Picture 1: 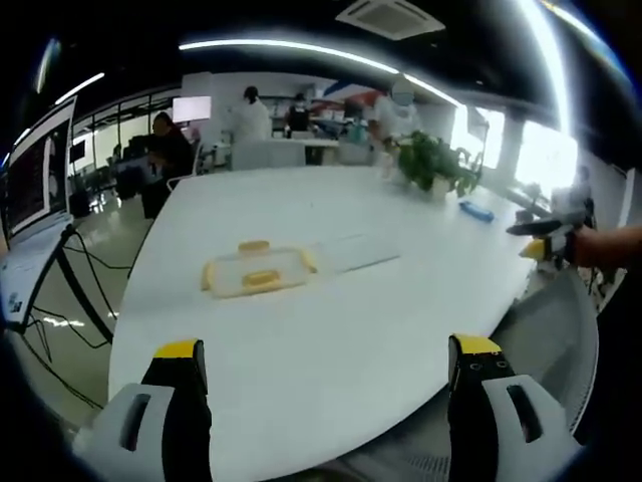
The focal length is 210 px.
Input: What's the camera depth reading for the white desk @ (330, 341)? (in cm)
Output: Around 25.7 cm.
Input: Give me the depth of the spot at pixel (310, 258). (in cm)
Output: Roughly 39.7 cm from the viewpoint.
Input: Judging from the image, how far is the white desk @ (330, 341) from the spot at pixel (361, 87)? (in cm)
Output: I'd say 633.5 cm.
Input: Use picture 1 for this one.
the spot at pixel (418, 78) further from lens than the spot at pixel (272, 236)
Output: yes
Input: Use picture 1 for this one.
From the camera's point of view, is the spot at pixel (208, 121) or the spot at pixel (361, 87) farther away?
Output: It would be the spot at pixel (361, 87).
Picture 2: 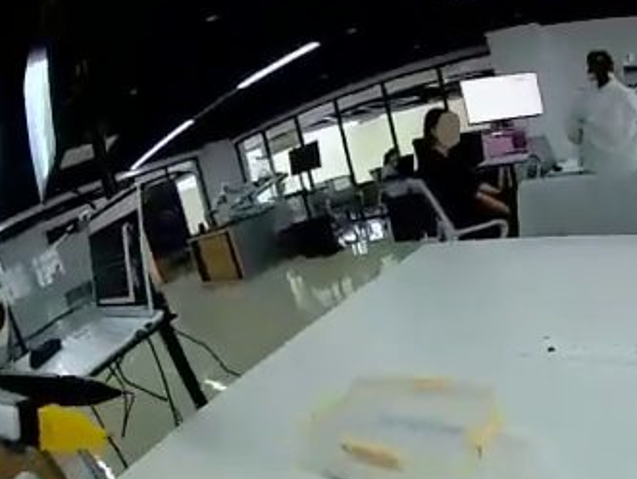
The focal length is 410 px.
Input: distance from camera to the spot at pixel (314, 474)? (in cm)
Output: Its depth is about 39.4 cm.
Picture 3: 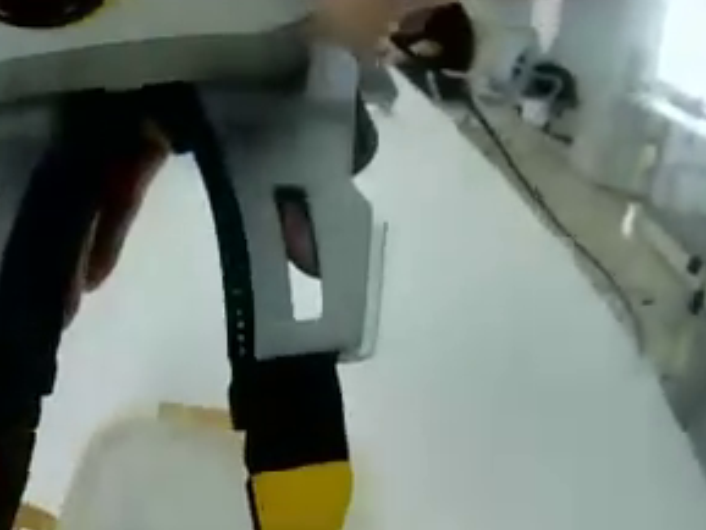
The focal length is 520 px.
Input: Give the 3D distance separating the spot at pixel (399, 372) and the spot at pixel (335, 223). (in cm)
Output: Somewhere around 23.9 cm.
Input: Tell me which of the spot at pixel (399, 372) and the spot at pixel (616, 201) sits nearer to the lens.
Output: The spot at pixel (399, 372).
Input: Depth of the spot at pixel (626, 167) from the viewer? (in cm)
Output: 339.5 cm or so.
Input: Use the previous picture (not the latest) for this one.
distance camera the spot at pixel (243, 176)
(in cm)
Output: I'd estimate 664.7 cm.
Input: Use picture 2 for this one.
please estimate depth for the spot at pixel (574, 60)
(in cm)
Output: That's 390.3 cm.
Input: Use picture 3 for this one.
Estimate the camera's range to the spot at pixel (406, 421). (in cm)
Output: About 29.1 cm.
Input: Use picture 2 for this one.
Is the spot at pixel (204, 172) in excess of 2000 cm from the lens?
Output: no
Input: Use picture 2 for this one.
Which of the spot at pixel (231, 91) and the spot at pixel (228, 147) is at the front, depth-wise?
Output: The spot at pixel (231, 91) sits closer.
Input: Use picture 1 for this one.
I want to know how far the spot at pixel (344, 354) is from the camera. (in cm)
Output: Its depth is about 24.0 cm.
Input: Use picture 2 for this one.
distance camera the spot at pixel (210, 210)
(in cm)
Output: Estimated at 614.3 cm.
